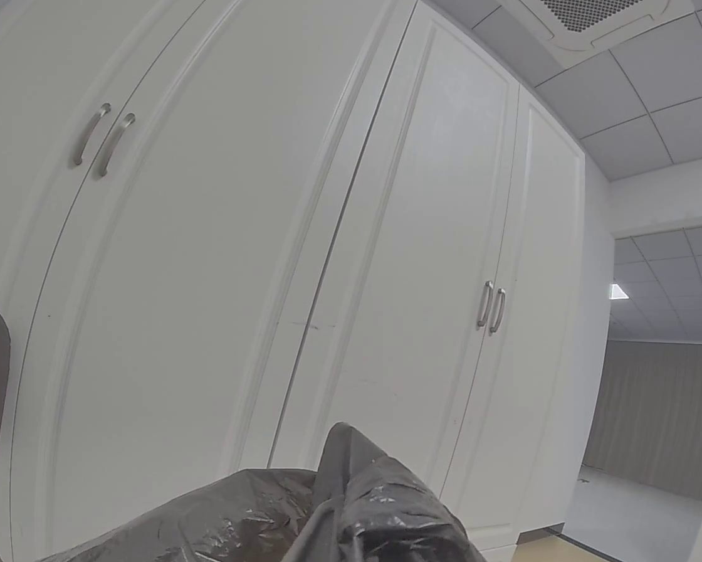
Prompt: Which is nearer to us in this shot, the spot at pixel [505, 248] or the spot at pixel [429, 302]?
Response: The spot at pixel [429, 302] sits closer.

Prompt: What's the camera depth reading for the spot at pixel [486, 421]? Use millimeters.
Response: It's roughly 671 mm from the lens.

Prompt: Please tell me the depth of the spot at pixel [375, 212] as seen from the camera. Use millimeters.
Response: Roughly 595 mm.

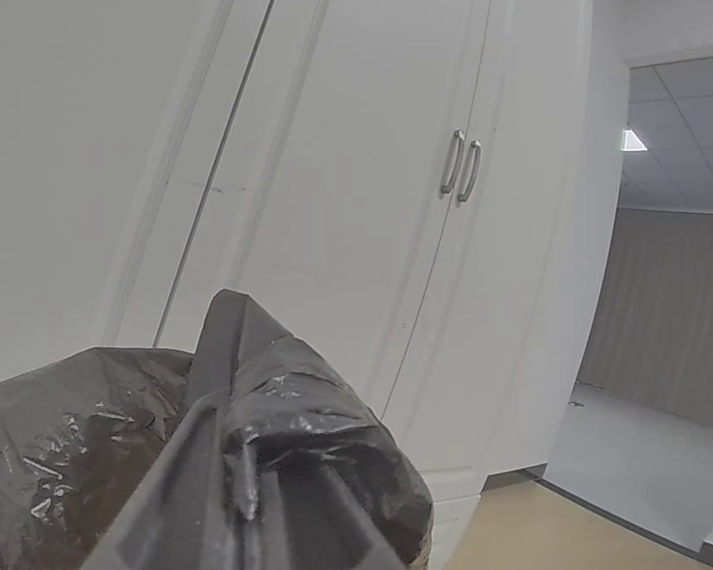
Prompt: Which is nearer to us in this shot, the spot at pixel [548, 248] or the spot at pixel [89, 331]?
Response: The spot at pixel [89, 331] sits closer.

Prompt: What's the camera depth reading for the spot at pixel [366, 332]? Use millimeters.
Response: It's roughly 684 mm from the lens.

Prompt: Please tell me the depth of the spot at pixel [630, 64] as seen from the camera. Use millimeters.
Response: Roughly 2294 mm.

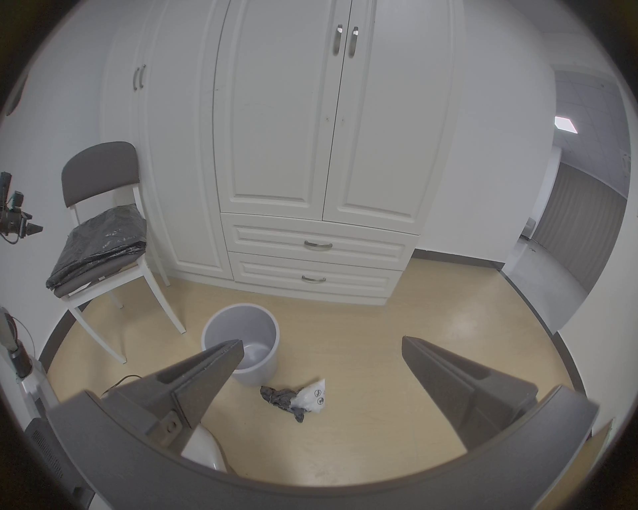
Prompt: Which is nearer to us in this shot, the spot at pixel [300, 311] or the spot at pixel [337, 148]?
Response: The spot at pixel [337, 148] sits closer.

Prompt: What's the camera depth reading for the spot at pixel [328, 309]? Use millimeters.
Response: It's roughly 843 mm from the lens.

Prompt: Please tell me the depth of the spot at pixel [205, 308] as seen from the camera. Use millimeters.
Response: Roughly 741 mm.

